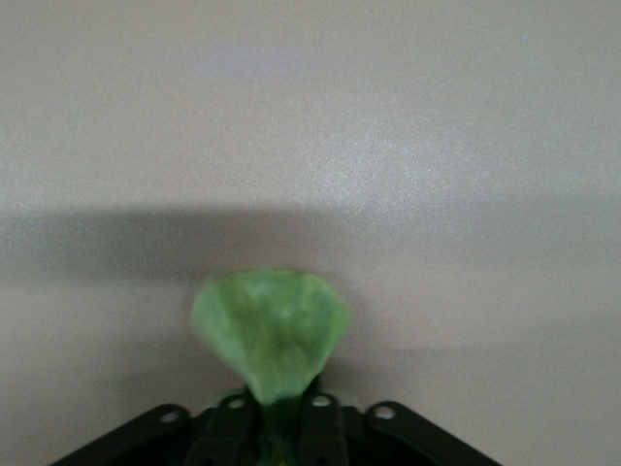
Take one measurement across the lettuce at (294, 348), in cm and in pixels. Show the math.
Physical span ≈ 4.3 cm
Endpoints: (242, 375), (348, 322)
Span in the image = √((348 - 242)² + (375 - 322)²) = 119 px
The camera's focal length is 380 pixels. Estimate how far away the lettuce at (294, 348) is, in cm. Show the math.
Depth = focal length × physical span / span in the image = 380 × 4.3 / 119 = 13.7 cm
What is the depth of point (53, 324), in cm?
14.9
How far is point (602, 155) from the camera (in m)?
0.157
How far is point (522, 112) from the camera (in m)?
0.154
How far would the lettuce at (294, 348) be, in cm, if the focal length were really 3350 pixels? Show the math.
Depth = focal length × physical span / span in the image = 3350 × 4.3 / 119 = 121.1 cm
